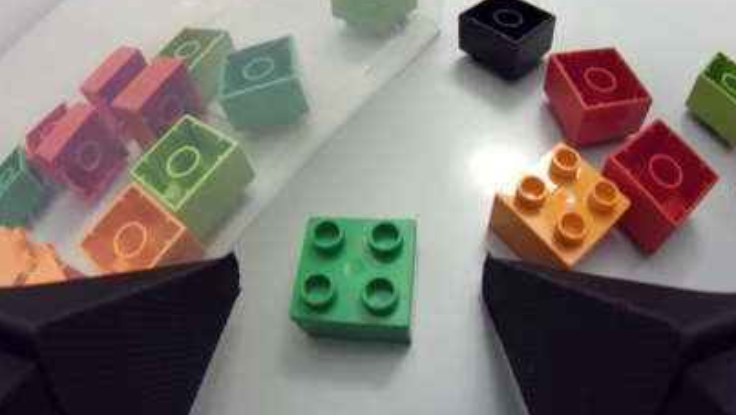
Seen from the camera, the green duplo brick located at column 357, row 280 lies at a depth of 108mm.
The camera sees the spot at pixel column 137, row 185 at a depth of 89mm.
Measured from the camera, the spot at pixel column 380, row 22 is 142mm away.
As far as I can tell, the spot at pixel column 441, row 366 is 110mm from the camera.
Measured point to point, the spot at pixel column 296, row 103 and the green duplo brick located at column 357, row 280 are 60mm apart.
Comparing the spot at pixel column 296, row 103 and the spot at pixel column 378, row 134, the smaller distance from the camera belongs to the spot at pixel column 296, row 103.
Measured from the camera, the spot at pixel column 404, row 161 is 149mm away.
